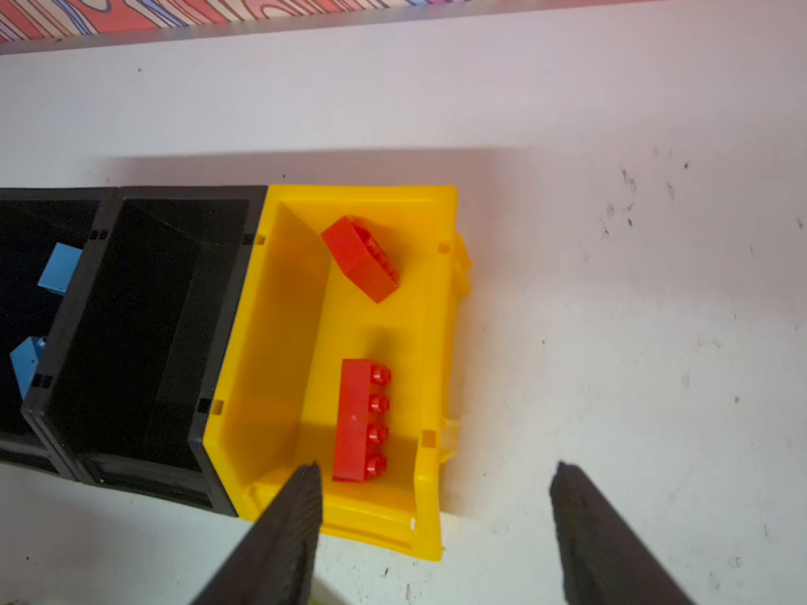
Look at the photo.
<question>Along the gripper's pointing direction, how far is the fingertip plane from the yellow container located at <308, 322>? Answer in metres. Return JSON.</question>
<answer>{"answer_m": 0.180}</answer>
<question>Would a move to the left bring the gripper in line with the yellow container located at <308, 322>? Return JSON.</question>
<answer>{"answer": true}</answer>
